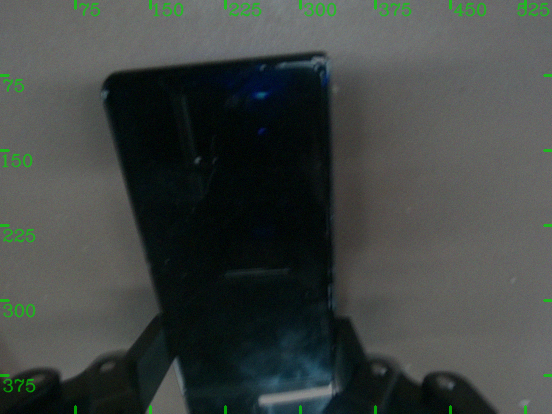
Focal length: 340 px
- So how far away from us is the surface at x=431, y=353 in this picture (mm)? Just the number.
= 159
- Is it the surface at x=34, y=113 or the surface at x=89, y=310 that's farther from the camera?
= surface at x=89, y=310
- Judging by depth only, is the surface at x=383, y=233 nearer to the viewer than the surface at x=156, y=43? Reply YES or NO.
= NO.
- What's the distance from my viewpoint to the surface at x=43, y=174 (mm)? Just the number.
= 125
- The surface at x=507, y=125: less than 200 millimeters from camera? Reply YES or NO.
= YES.
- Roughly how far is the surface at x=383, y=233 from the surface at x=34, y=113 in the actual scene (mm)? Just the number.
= 136
